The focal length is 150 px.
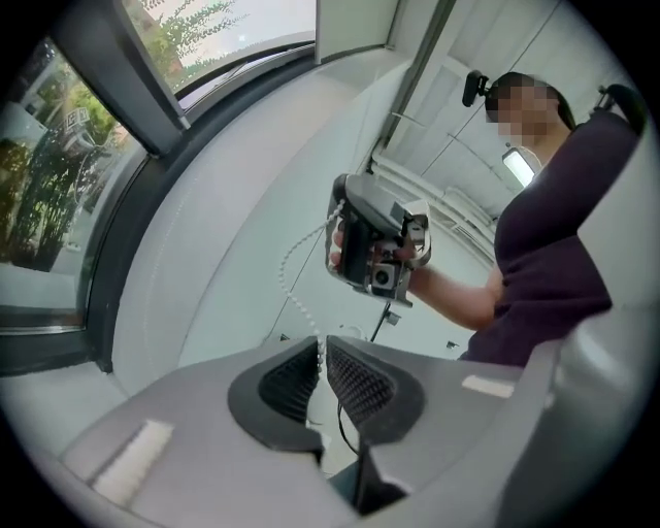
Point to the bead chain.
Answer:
[283, 276]

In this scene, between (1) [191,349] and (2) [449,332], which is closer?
(1) [191,349]

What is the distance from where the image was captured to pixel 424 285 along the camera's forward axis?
24.3 centimetres

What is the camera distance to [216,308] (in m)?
0.256

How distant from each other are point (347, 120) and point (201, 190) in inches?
16.87

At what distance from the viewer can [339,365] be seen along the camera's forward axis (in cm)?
8.6

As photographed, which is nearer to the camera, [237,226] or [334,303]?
[237,226]

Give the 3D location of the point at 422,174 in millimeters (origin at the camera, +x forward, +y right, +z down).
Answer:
(1814, 1334, -1216)

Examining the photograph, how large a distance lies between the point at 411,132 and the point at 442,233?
1.493 meters

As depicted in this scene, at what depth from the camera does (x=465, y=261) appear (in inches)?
79.95

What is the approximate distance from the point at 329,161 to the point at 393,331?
1.988 metres

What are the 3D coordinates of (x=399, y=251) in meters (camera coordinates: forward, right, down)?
(0.190, 0.094, -0.013)

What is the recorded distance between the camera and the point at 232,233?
22.4 cm

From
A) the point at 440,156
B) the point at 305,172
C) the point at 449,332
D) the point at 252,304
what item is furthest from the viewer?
the point at 449,332

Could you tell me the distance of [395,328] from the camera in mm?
1792

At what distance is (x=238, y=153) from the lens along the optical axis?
0.832 feet

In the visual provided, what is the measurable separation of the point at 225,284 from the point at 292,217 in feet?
0.817

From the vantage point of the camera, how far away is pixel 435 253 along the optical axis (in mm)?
1992
